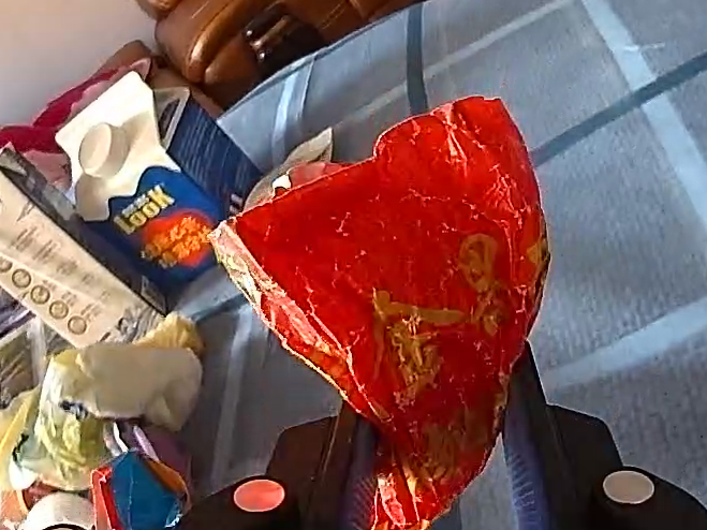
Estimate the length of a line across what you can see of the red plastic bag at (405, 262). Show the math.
Real span: about 4.9 cm
Edge pixels: (351, 164), (498, 432)
Span in the image = sqrt((498 - 351)^2 + (432 - 164)^2) = 306 px
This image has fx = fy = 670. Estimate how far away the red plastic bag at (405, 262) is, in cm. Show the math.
Distance from the camera = focal length * real span / span in the image = 670 * 4.9 / 306 = 10.7 cm
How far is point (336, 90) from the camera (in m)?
0.41
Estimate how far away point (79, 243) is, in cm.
31.5
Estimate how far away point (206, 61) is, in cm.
174.1
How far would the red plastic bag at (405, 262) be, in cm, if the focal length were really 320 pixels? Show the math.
Distance from the camera = focal length * real span / span in the image = 320 * 4.9 / 306 = 5.1 cm
